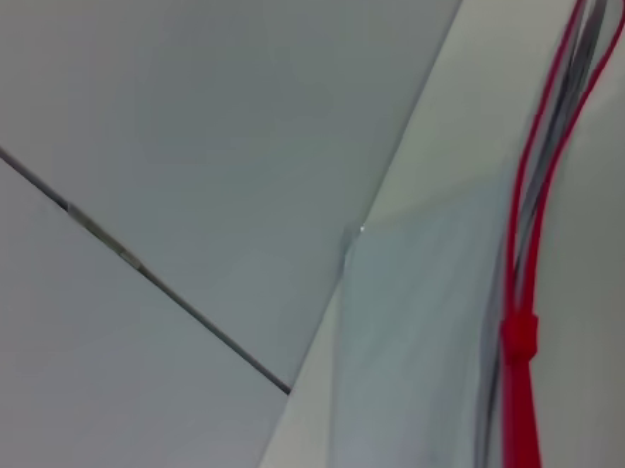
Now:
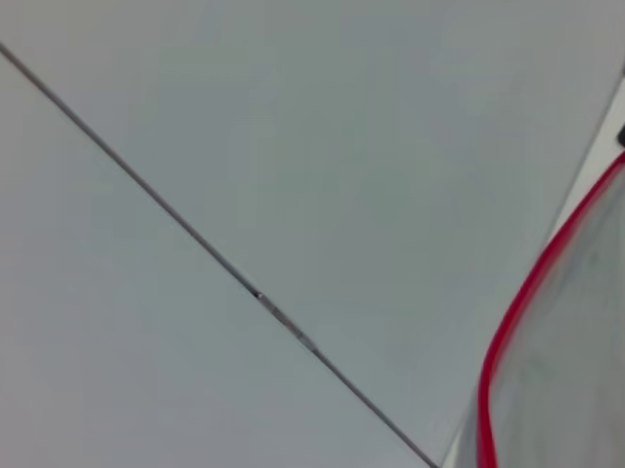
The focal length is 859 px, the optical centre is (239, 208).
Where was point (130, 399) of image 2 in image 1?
out of view
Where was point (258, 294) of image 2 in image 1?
[65, 205]
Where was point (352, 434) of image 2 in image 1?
[189, 360]
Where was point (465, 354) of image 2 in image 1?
[317, 262]
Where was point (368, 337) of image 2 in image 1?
[205, 249]
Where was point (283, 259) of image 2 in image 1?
[97, 162]
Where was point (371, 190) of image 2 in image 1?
[203, 78]
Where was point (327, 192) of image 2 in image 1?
[149, 81]
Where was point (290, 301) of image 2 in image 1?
[108, 212]
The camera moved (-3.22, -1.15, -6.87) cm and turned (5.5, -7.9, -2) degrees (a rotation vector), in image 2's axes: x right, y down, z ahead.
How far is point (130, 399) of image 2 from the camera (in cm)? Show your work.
In image 1: out of view, so can't triangulate
Depth by eye ≈ 39.0 cm
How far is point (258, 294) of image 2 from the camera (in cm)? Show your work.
In image 1: (65, 205)
Lens distortion: small
Corrected for the turn = (65, 205) rotated by (-5.5, 7.9, 2) degrees = (184, 283)
Disparity in x = 184 − 258 = -74 px
Pixels from centre = 184 − 239 = -55 px
Depth = (focal length × move right − pixels from centre × move ahead) / disparity = (859 × (-3.22) − (-55) × (-6.87)) / (-74) = (-2765.98 − 377.85) / (-74) = -3143.83 / (-74) = 42.5 cm
